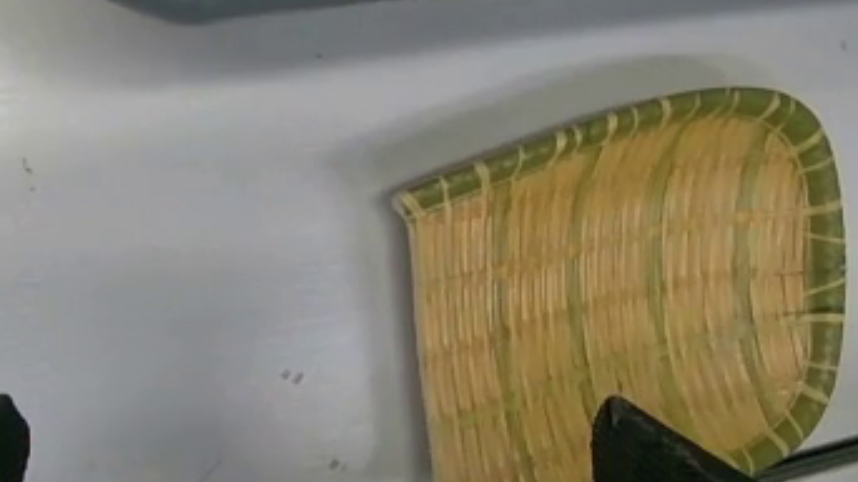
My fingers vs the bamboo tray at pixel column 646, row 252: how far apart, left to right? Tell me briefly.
For the bamboo tray at pixel column 646, row 252: 13.4 cm right.
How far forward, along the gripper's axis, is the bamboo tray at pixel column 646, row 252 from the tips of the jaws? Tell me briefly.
Something like 20.0 cm.
